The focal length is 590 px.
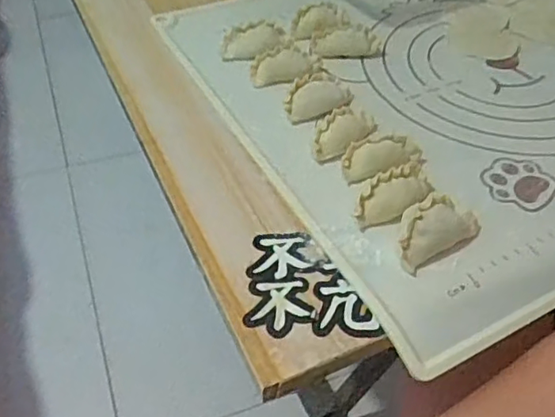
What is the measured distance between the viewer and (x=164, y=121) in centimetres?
44.1

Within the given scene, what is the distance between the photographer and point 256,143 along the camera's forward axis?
42.3 cm

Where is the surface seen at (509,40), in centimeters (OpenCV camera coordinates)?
(20.8, -15.1, 52.0)

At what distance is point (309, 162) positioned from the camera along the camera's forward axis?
403mm

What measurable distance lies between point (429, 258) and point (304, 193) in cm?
9.1

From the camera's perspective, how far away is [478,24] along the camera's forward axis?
1.783 ft

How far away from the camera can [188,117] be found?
0.445m

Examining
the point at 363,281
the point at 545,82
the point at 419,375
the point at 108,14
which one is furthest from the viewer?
the point at 108,14

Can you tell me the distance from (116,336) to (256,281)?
2.061ft

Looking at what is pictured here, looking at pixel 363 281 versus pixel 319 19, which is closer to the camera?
pixel 363 281

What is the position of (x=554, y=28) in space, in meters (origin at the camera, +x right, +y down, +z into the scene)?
(0.254, -0.165, 0.530)

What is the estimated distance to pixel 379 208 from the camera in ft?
1.192

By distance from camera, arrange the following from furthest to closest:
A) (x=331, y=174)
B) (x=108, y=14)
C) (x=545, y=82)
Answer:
1. (x=108, y=14)
2. (x=545, y=82)
3. (x=331, y=174)

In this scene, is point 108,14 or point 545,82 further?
point 108,14

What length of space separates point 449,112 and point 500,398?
227 millimetres

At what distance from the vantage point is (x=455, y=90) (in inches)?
18.52

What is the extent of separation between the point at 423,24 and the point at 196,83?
226 millimetres

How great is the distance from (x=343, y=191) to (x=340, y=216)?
0.086 feet

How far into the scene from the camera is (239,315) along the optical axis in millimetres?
322

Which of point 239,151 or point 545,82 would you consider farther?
point 545,82

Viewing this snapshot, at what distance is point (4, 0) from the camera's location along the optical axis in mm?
1605

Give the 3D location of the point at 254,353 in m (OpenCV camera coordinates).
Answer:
(-0.012, 0.075, 0.306)

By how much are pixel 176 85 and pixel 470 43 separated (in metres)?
0.258
